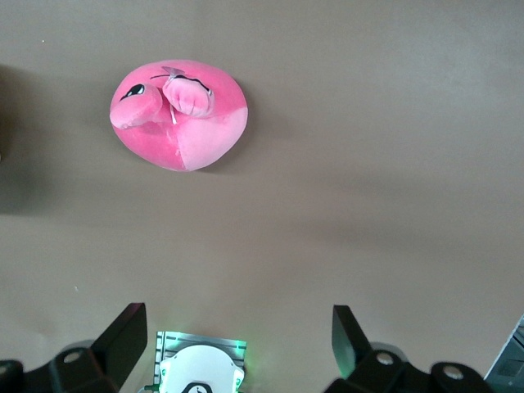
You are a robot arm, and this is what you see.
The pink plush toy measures 164 mm across.
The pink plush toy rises 196 mm from the floor.
